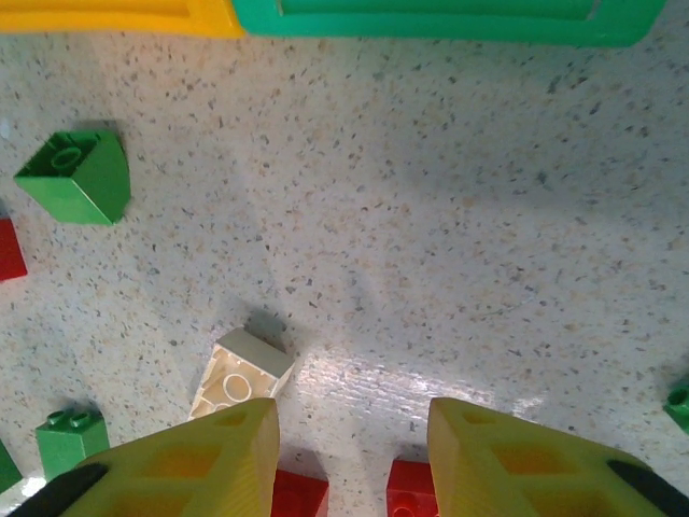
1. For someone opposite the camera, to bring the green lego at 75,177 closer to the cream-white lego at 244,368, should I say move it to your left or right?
left
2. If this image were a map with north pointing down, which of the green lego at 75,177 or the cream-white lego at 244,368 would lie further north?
the cream-white lego
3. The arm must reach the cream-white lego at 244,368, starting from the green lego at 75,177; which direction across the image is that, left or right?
right
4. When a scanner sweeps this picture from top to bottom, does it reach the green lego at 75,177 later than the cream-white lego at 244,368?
no
